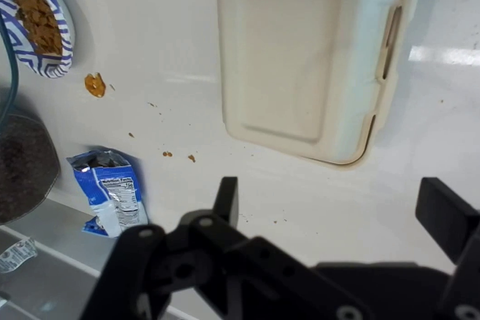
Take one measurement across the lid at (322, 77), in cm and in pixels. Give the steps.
Real size ≈ 14.7 cm
Endpoints: (222, 77), (395, 77)
Apparent size = 395 - 222 = 173 px
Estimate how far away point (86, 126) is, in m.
0.562
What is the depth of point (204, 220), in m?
0.114
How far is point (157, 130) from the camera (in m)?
0.486
